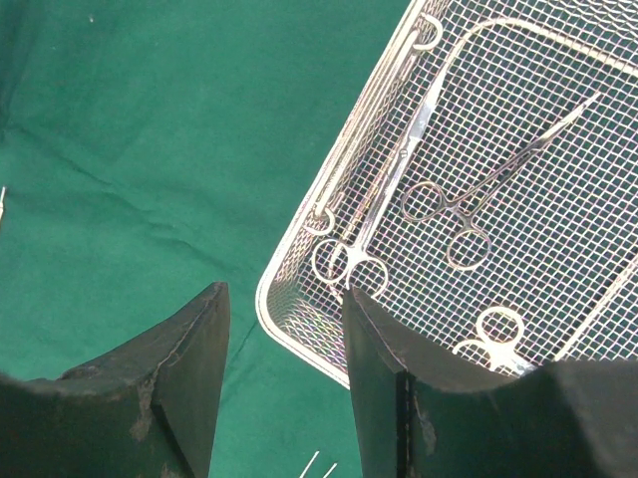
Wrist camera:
Lining my fingers up with the scissors at [504, 173] takes a sideways move of 5 in to the right.
Along the camera's viewing axis, the scissors at [504, 173] is 10 in out.
